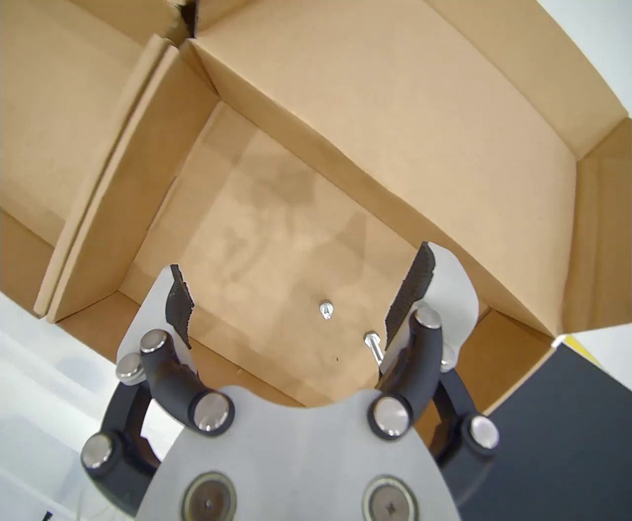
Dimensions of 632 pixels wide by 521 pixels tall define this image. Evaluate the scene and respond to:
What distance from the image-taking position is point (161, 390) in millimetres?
64

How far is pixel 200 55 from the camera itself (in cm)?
13.3

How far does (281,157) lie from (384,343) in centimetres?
20.1

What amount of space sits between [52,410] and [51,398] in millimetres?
23

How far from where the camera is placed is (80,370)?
257 millimetres

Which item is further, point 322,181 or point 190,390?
point 322,181

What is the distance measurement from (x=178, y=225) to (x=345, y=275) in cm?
15.6

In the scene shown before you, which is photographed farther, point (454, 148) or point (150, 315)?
point (454, 148)

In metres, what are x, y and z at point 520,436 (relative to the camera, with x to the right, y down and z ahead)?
(0.423, 0.360, 0.411)

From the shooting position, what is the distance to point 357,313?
0.228 metres

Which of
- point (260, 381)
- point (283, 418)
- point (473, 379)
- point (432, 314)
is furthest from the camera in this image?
point (260, 381)

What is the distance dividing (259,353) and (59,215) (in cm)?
22.7

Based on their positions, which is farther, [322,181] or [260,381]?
[260,381]

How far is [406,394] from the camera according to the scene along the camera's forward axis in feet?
0.203

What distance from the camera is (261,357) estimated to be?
241mm

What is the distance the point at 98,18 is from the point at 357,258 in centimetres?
29.2

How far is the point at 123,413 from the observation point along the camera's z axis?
6.7cm

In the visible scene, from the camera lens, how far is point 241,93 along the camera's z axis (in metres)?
0.149

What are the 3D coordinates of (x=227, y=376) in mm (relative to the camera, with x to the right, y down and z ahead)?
(-74, 120, 226)

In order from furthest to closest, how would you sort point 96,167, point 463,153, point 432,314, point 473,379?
point 473,379 → point 463,153 → point 96,167 → point 432,314

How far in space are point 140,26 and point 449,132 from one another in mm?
228

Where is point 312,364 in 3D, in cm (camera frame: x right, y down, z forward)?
(0.8, 11.7, 24.3)

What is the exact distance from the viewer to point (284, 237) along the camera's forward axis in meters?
0.212
